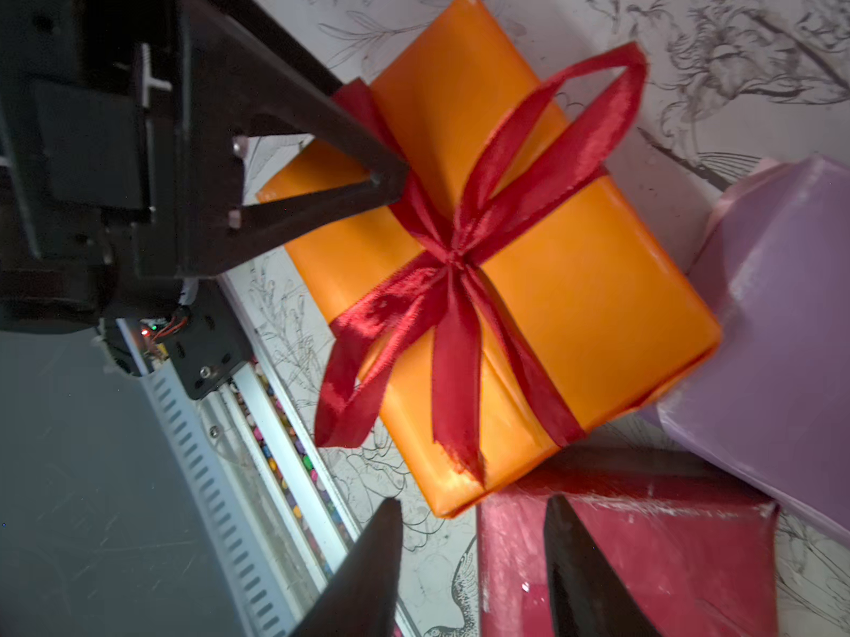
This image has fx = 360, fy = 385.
What move in the gripper's own frame would carry the fingertips to the orange gift box located at x=578, y=288?
right: 42 millimetres, up: 32 millimetres and forward: 72 millimetres
Exercise: find the lateral displacement from the fingertips to the red ribbon bow located at x=453, y=260.
left: 9 millimetres
To center the gripper's aim on the bare dark red box located at x=662, y=554, which vertical direction in the camera picture?
down
The red ribbon bow located at x=453, y=260 - up or down from the tool axis in the wrist image?
up
Should you shift left or right to be lined up with the bare dark red box located at x=662, y=554?
right
